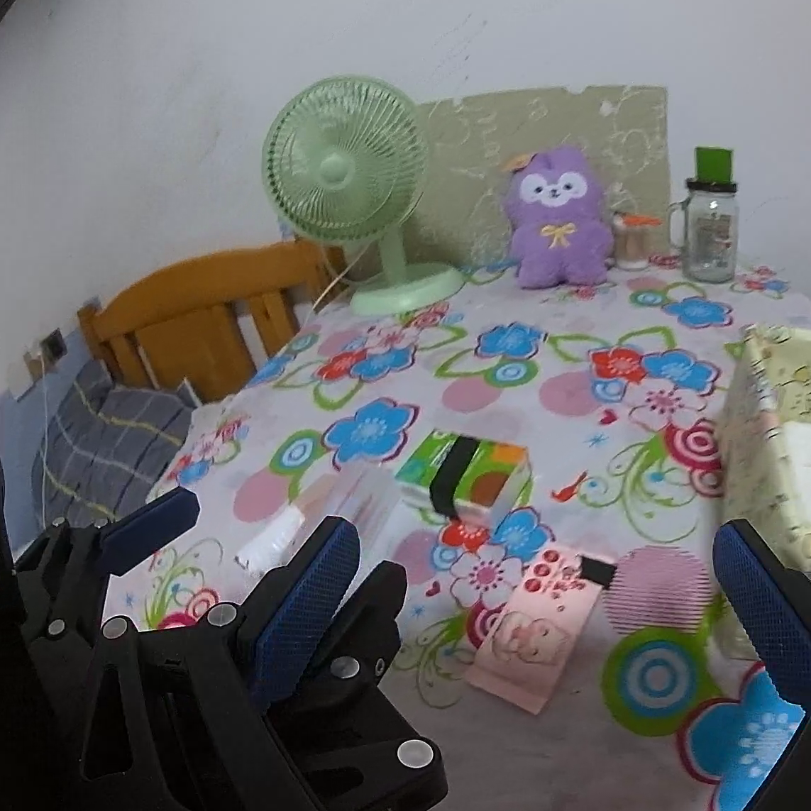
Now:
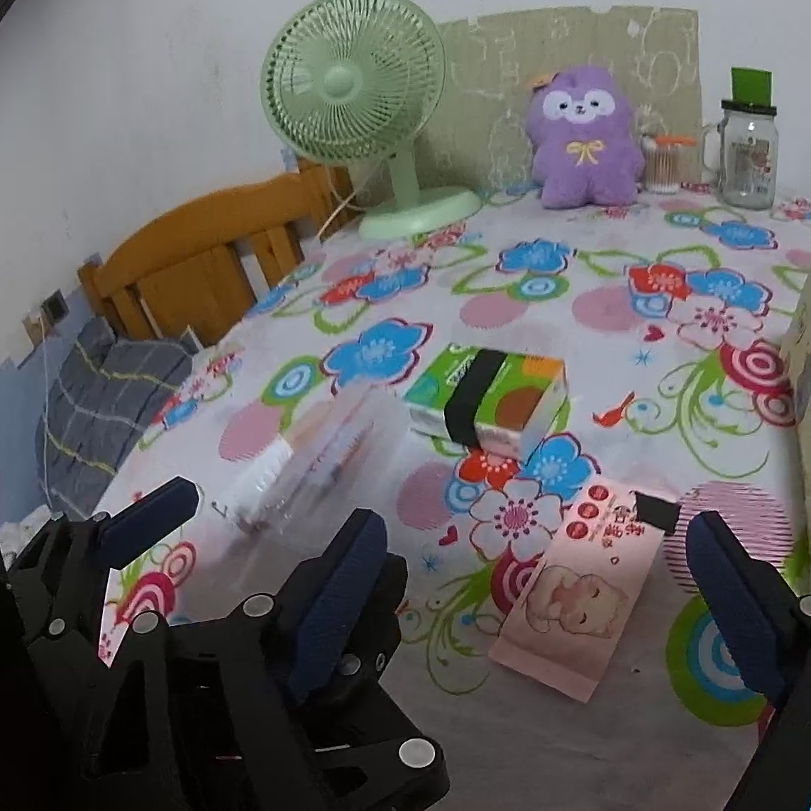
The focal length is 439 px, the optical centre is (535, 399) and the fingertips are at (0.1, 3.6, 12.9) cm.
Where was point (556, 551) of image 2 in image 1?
[516, 601]
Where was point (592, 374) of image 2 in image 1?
[552, 455]
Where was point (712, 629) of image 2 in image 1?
[638, 661]
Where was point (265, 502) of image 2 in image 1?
[281, 559]
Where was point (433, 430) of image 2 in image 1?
[420, 503]
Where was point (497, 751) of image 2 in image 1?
[469, 750]
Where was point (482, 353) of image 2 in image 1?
[460, 440]
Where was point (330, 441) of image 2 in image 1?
[336, 511]
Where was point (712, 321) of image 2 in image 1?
[661, 403]
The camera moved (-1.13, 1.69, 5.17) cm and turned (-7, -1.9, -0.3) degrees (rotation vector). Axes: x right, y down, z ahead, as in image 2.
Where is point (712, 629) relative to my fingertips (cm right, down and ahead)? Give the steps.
Match in image 1: (638, 661)
Lens distortion: too large to triangulate
Estimated depth ≈ 13.7 cm
Right of the camera ≈ 6.6 cm
Down from the camera ≈ 8.6 cm
Offset = (right, down, depth) - fingertips = (6.6, 8.6, 13.7) - (0.1, 3.6, 12.9) = (6.5, 5.0, 0.8) cm
Between the fingers? no
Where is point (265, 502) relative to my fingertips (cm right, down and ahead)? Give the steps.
Match in image 1: (281, 559)
Lens distortion: too large to triangulate
Estimated depth ≈ 18.9 cm
Right of the camera ≈ -13.8 cm
Down from the camera ≈ 5.3 cm
Offset = (right, down, depth) - fingertips = (-13.8, 5.3, 18.9) - (0.1, 3.6, 12.9) = (-13.9, 1.7, 6.0) cm
Between the fingers? no
